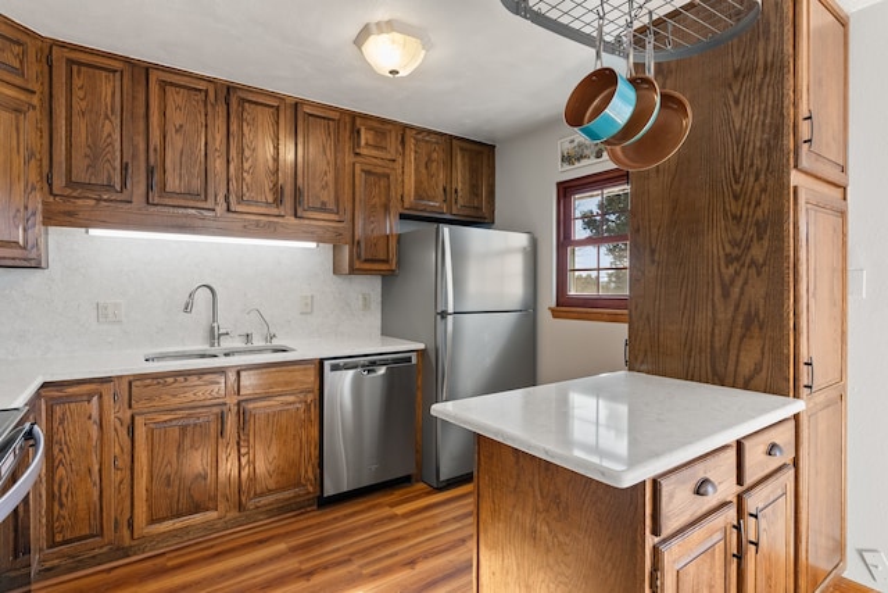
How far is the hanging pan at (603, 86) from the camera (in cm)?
121.5
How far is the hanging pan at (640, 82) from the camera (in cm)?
127.4
